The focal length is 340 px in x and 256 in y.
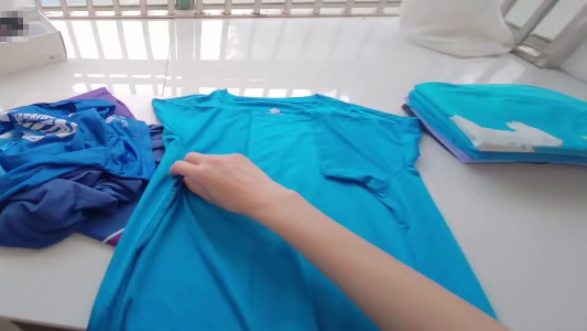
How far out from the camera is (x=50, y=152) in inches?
15.83

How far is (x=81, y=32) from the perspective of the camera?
1.041m

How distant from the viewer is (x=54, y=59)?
2.441 feet

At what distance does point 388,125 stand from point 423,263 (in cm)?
27.1

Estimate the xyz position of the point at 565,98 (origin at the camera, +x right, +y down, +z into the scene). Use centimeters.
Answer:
(37.7, -14.8, 69.2)

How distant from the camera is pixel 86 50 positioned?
1138 mm

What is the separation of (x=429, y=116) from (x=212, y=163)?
0.376 meters

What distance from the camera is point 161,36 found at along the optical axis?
113.8 centimetres

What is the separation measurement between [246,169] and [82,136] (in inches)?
9.14

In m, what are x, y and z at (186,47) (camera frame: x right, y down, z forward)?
(-0.362, -0.569, 1.221)

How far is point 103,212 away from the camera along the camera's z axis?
0.417m

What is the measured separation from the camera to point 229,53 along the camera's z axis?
4.240ft

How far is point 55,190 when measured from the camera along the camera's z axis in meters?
0.376

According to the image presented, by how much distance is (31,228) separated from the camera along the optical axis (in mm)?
366

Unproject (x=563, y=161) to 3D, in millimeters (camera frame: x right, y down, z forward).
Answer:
(311, -27, 617)
